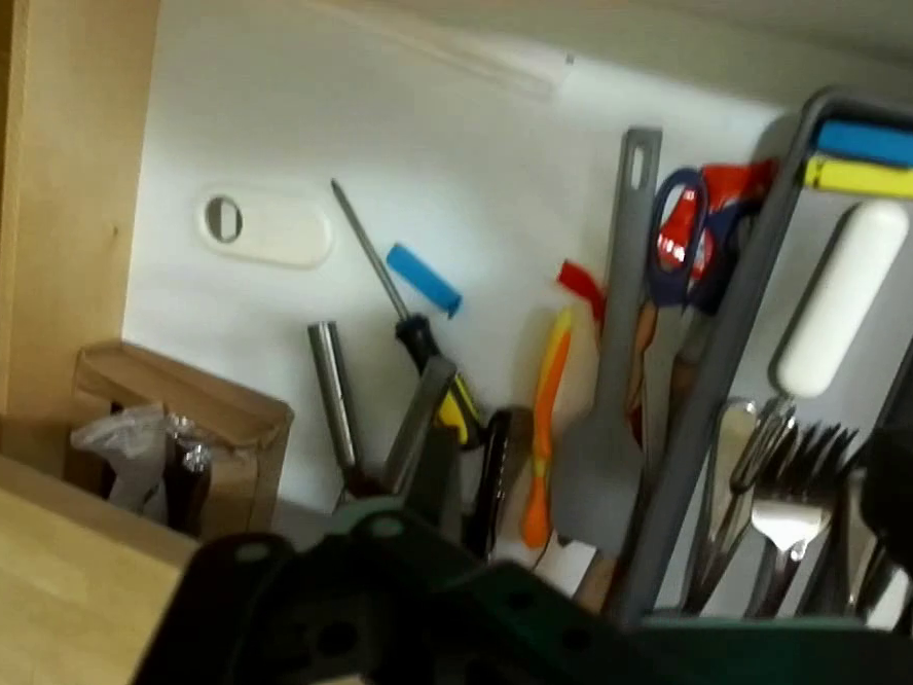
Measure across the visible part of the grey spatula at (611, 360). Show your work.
Actual span ≈ 25.4 cm
Opposite edges: (585, 543), (646, 130)
Span in the image = sqrt((646 - 585)^2 + (543 - 130)^2) = 417 px
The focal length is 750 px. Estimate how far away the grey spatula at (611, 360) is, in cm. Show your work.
Depth = focal length * actual span / span in the image = 750 * 25.4 / 417 = 45.7 cm
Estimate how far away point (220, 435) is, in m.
0.506
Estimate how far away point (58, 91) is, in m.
0.446
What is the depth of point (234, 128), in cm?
50.3
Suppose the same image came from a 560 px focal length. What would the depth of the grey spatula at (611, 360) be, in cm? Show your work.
Depth = focal length * actual span / span in the image = 560 * 25.4 / 417 = 34.1 cm
